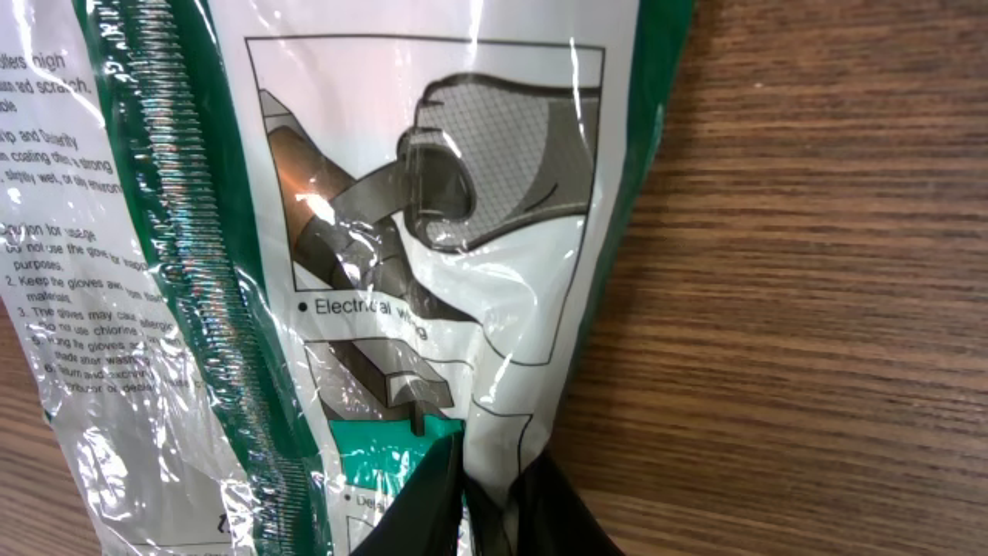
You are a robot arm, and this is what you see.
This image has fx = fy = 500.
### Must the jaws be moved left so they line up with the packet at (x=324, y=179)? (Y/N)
Y

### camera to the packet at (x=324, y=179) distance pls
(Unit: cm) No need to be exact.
8 cm

